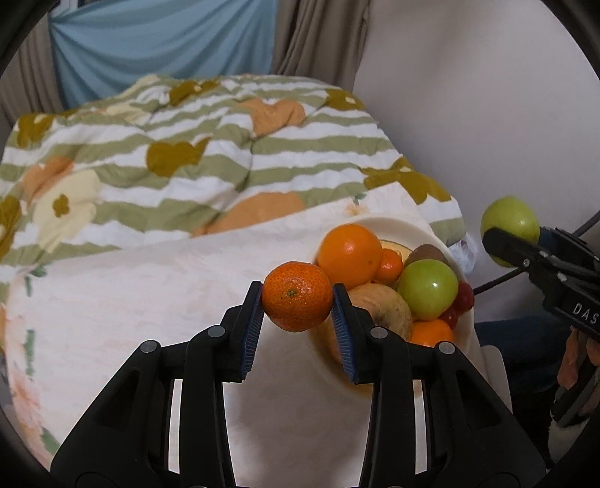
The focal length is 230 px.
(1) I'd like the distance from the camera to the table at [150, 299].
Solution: The depth is 18.6 cm.
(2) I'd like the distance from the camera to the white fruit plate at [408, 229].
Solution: The depth is 24.5 cm.
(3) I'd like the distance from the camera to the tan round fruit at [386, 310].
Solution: The depth is 14.8 cm.
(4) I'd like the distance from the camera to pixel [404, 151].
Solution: The depth is 86.6 cm.
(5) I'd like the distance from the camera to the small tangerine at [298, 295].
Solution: The depth is 9.8 cm.
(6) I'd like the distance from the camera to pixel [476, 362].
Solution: The depth is 17.8 cm.
